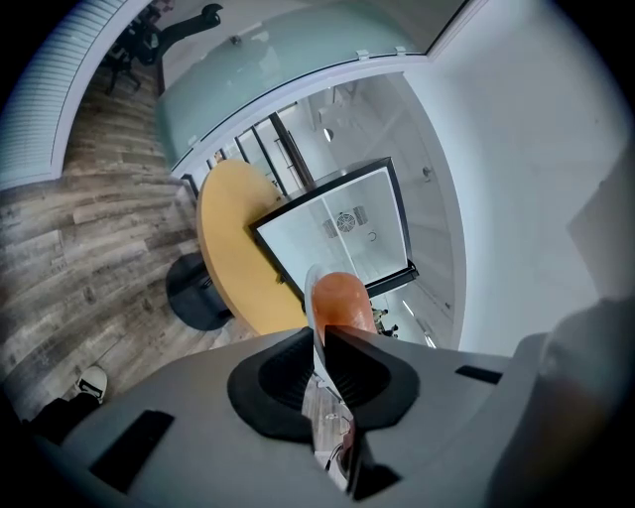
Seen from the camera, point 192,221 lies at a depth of 1.016 m.
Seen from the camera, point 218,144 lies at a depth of 0.916 m.
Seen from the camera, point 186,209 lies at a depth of 0.978 m.
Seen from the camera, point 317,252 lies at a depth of 0.717 m.
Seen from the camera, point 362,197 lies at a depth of 0.600 m.
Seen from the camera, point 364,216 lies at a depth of 0.642 m.
